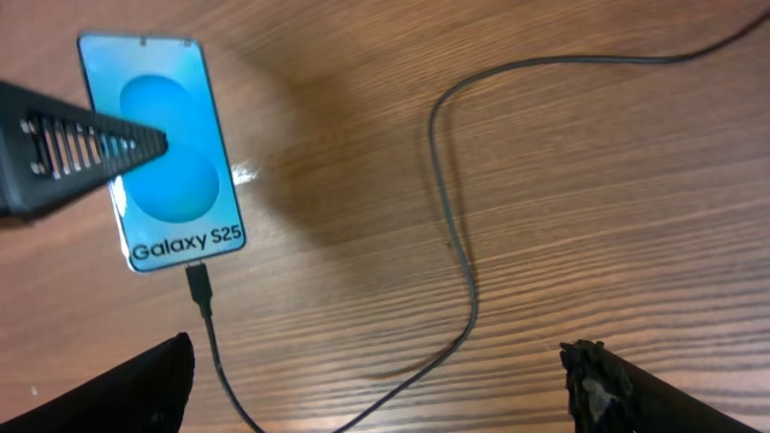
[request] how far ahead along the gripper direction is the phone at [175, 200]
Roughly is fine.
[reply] 15 centimetres
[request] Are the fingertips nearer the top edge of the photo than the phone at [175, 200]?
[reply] no
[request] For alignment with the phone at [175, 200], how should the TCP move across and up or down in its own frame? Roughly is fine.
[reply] left: 13 centimetres; down: 2 centimetres
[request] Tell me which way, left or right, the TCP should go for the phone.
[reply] left
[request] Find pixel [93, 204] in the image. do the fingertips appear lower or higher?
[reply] lower
